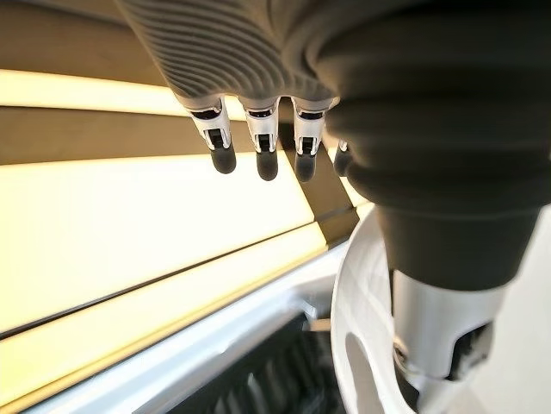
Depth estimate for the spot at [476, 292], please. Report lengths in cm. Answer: Roughly 6.1 cm.
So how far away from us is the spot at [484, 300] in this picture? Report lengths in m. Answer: 0.062 m, roughly.
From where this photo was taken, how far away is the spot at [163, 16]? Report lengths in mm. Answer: About 61 mm.
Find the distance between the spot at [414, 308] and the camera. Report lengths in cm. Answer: Estimated at 7.0 cm.
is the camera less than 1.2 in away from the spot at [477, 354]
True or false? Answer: false
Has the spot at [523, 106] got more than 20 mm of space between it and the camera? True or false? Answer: true
